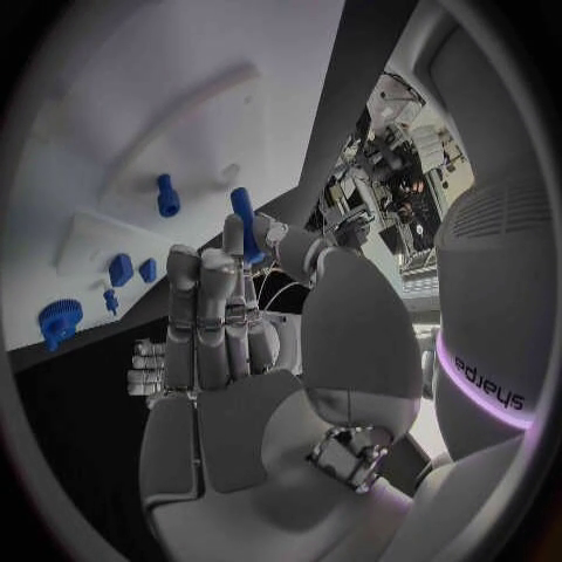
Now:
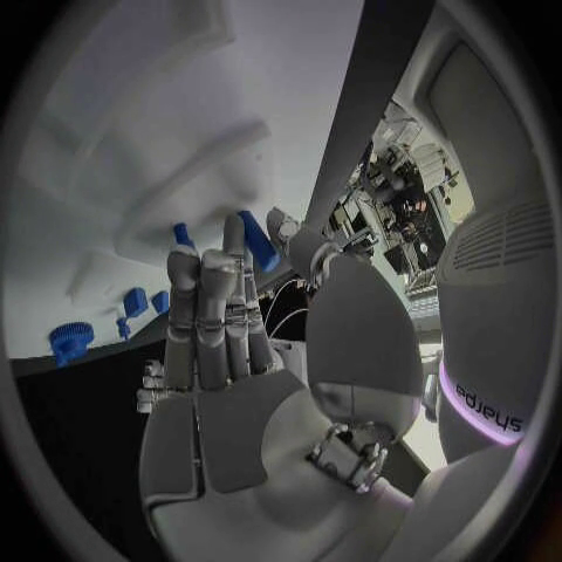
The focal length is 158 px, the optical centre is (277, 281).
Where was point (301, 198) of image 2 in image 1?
[295, 157]
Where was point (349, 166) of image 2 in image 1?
[345, 128]
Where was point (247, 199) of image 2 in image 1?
[236, 151]
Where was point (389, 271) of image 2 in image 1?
[384, 252]
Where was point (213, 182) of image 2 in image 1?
[200, 126]
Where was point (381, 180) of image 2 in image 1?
[378, 159]
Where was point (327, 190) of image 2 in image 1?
[322, 152]
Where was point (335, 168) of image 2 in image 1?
[330, 127]
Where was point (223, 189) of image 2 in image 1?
[210, 136]
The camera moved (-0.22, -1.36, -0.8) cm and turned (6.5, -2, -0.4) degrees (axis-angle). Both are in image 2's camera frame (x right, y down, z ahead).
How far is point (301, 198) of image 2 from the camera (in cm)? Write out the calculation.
Same point in image 1: (295, 157)
Lens distortion: too large to triangulate
Depth ~ 16.5 cm
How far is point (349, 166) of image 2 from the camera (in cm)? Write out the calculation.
Same point in image 1: (345, 128)
Lens distortion: too large to triangulate
Depth ~ 16.0 cm
